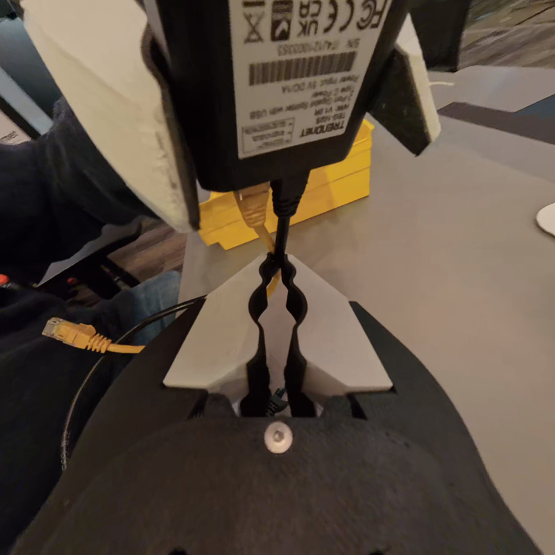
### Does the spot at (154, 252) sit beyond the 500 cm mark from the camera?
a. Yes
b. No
b. No

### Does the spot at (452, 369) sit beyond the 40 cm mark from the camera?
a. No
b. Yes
a. No

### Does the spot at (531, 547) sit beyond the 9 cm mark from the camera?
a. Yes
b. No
b. No

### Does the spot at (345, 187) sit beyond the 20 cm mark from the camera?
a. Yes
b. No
a. Yes

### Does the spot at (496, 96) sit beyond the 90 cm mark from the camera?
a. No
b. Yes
a. No

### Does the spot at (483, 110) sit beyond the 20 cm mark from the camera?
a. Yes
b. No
a. Yes

